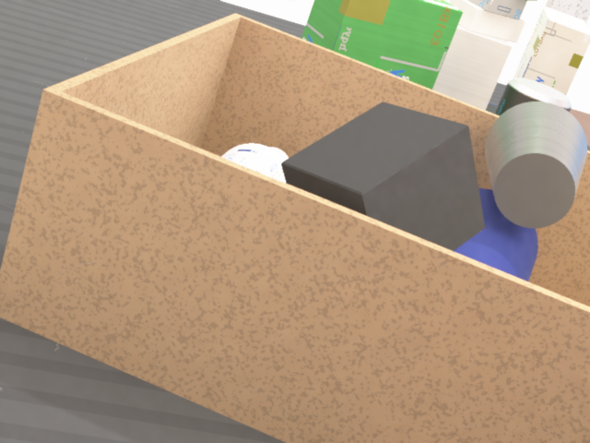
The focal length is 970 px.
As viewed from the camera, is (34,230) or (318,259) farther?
(34,230)

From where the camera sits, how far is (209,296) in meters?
0.449

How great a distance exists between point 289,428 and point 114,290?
0.106 meters

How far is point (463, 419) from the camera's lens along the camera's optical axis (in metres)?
0.438

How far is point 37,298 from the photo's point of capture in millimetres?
471

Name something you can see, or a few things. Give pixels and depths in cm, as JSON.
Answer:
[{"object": "cup", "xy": [536, 162], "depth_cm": 56.9}, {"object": "box", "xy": [397, 173], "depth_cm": 43.8}]

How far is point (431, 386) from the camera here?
1.432ft

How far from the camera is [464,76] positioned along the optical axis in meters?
1.076

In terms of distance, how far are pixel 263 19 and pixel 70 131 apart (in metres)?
0.906

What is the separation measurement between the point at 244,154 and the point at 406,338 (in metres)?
0.231

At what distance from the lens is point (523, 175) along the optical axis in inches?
22.60

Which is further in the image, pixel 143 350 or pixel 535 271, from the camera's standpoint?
pixel 535 271

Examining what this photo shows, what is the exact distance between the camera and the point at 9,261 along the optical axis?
46.8cm

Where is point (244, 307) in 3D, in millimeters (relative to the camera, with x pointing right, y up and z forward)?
(-23, -40, 446)

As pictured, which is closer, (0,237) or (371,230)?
(371,230)

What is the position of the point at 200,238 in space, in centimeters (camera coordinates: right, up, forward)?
(-4.3, -0.8, 44.0)

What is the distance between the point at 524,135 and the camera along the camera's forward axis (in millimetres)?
596

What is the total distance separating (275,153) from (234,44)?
0.366 feet
